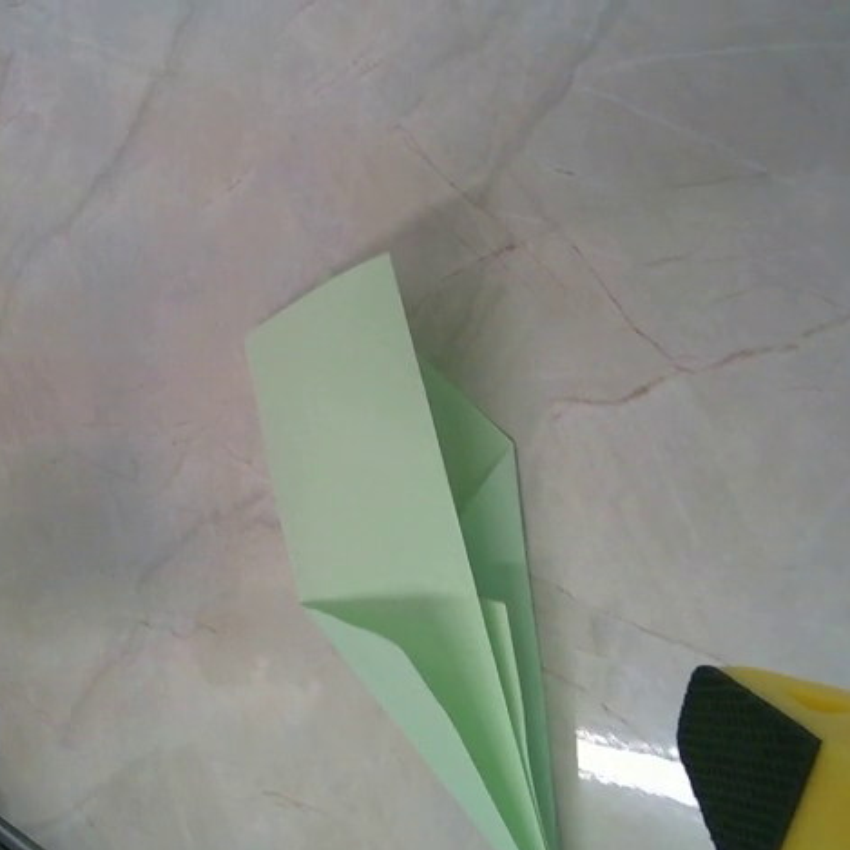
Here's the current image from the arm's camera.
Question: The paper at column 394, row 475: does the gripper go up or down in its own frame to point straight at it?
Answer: down

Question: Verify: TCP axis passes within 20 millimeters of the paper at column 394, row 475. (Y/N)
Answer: N

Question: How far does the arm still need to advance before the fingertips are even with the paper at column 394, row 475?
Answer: 4.7 inches

